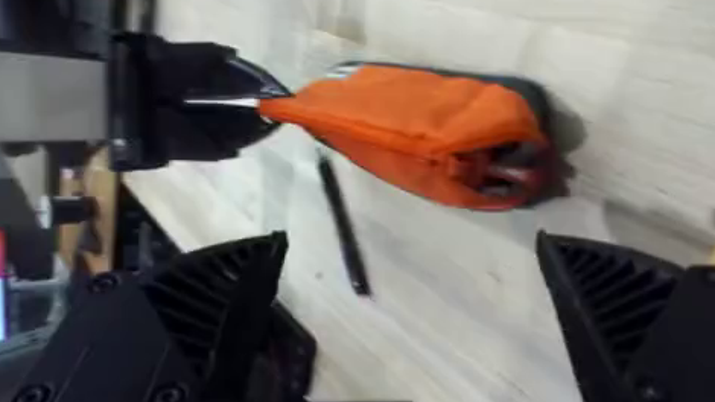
What distance separates the point at (393,256) from the camera?
1) 0.46 metres
2) 0.69 metres
3) 1.04 metres
4) 1.58 metres
Answer: 1
Need depth of the point at (411,224) from the camera.
1) 0.44 metres
2) 0.23 metres
Answer: 1
Compute the depth of the point at (105,268) in camera coordinates.
1) 0.94 metres
2) 1.68 metres
Answer: 2
Estimate the distance between the camera and the point at (414,64).
1) 1.17 metres
2) 0.70 metres
3) 0.25 metres
4) 0.42 metres
Answer: 4
Give me the depth of the point at (685,96).
1) 0.38 metres
2) 0.80 metres
3) 0.55 metres
4) 0.27 metres
Answer: 4
Is the point at (656,238) more than 0.2 metres from where the picture was taken?
1) Yes
2) No
Answer: 1
Judge whether the point at (230,174) lies more than 0.41 metres away from the camera.
1) Yes
2) No
Answer: 1
Can you measure the point at (105,268) to the point at (411,224)?
1) 2.23 metres
2) 1.47 metres
3) 0.97 metres
Answer: 2
